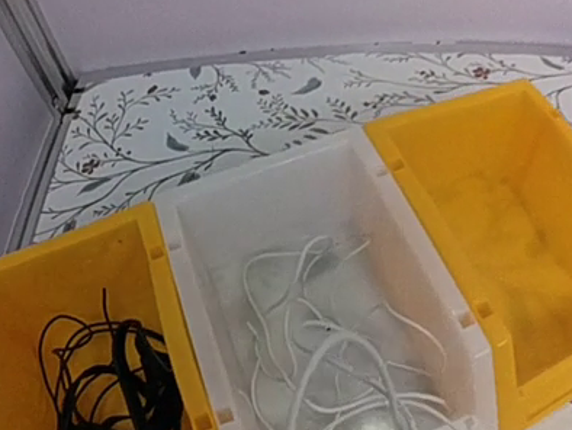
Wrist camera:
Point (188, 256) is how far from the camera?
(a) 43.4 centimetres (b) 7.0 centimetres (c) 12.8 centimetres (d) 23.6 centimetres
(d)
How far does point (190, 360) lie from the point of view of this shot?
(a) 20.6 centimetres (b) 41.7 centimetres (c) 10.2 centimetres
(a)
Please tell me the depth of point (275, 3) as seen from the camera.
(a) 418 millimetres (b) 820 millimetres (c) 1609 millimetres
(a)
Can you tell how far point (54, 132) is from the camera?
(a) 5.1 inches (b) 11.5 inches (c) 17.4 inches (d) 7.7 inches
(c)
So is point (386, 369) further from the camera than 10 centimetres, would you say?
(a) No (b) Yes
(b)
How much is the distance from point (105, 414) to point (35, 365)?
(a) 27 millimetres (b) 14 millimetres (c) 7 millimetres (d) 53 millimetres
(d)
